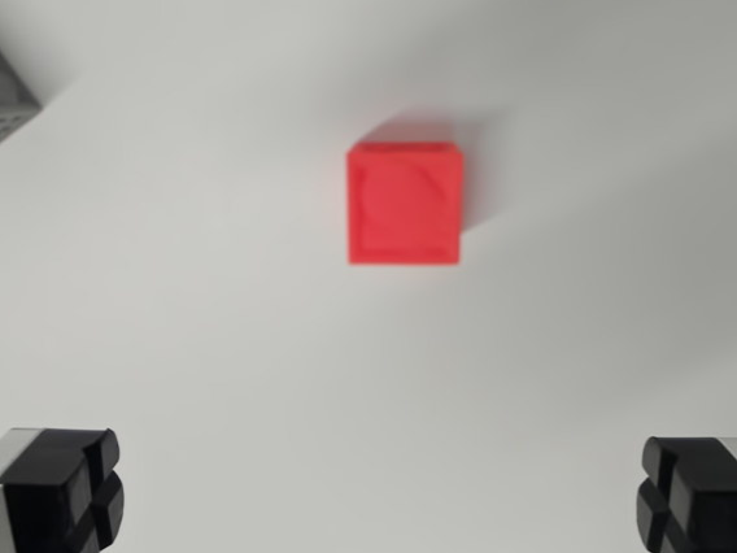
Question: how about the spot at pixel 13,134, is it farther than 70 cm from the camera
(Y/N)
Answer: N.

Question: The spot at pixel 178,417: less than 74 cm from camera? (Y/N)
Answer: Y.

Question: What's the camera depth reading for the spot at pixel 633,78? Measure in cm.
Answer: The camera is separated from the spot at pixel 633,78 by 33.1 cm.

Question: Determine the distance from the spot at pixel 97,59 to the spot at pixel 13,134. Measure in cm.
Answer: The distance of the spot at pixel 97,59 from the spot at pixel 13,134 is about 6.2 cm.

Question: Tell me the distance from the viewpoint to the spot at pixel 97,59. Measure in cm.
Answer: By my estimate, the spot at pixel 97,59 is 34.3 cm from the camera.

Question: Tell me the distance from the camera to the spot at pixel 378,118. Measure in cm.
Answer: Measured from the camera, the spot at pixel 378,118 is 34.4 cm away.

